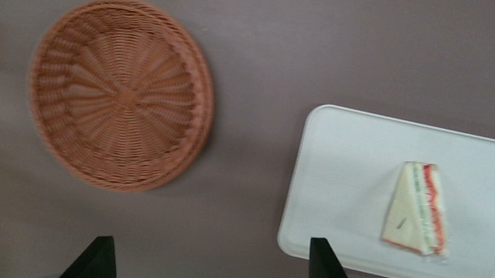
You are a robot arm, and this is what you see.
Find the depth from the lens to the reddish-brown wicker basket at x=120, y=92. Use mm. 540
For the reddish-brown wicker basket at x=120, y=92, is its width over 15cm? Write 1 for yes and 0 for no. 1
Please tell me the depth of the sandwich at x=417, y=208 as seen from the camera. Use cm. 54.1
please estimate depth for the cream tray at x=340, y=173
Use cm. 54.3
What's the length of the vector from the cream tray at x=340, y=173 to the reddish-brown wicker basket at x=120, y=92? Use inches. 15.1
